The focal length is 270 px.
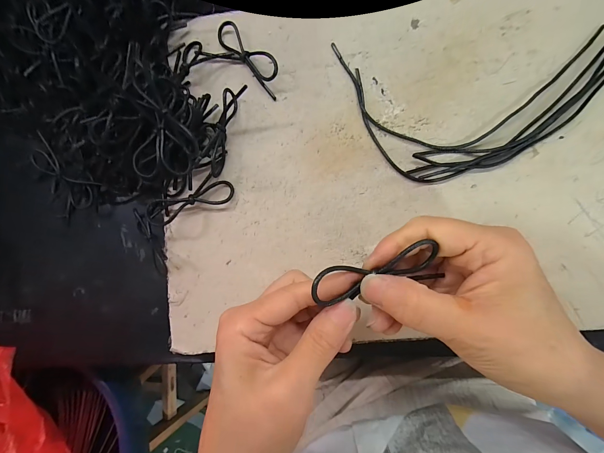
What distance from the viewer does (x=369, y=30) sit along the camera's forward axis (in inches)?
9.10

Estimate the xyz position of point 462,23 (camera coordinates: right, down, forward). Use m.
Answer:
(0.132, -0.168, 0.223)

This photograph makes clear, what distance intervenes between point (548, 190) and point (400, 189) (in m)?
0.110

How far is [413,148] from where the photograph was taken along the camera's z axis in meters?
0.220

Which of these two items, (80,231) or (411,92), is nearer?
(411,92)

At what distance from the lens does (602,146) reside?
8.12 inches

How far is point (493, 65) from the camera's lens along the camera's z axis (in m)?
0.218

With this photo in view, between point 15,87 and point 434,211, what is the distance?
15.83 inches

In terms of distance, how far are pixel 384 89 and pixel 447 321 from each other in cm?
18.8

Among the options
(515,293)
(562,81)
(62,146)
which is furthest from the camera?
(62,146)

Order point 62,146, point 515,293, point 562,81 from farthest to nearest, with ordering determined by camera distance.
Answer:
1. point 62,146
2. point 562,81
3. point 515,293

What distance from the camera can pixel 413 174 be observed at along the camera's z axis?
0.710ft

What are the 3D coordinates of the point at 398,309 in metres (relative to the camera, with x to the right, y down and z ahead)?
(0.047, 0.040, 0.131)

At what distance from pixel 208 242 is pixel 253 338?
0.115 metres

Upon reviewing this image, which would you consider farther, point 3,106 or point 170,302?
point 3,106

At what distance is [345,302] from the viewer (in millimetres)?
150

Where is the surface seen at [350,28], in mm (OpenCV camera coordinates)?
(41, -171, 233)

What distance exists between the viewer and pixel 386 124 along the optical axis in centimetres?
22.4

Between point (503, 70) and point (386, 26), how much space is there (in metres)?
0.101

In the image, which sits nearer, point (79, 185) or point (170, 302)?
point (170, 302)

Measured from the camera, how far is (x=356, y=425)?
24.3 centimetres

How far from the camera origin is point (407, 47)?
22.6 centimetres

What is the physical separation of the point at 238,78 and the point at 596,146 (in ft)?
0.957
